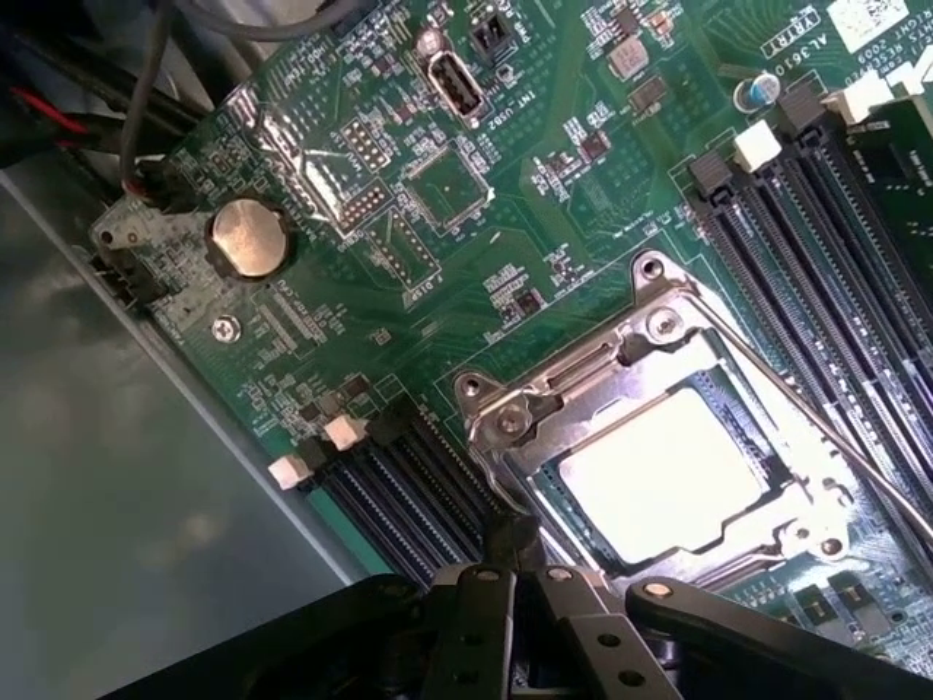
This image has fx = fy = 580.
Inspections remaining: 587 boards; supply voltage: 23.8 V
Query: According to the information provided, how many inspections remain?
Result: 587 boards
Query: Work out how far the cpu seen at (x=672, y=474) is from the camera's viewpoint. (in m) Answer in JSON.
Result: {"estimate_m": 0.151}
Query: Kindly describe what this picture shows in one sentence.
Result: The picture shows a gripper positioned over a green computer motherboard with a processor held in a metal socket frame and memory slots on either side.
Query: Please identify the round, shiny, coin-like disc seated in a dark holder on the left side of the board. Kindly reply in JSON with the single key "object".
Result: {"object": "coin cell battery"}
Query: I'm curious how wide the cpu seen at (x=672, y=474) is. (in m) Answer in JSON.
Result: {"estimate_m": 0.042}
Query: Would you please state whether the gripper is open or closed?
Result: It appears closed.
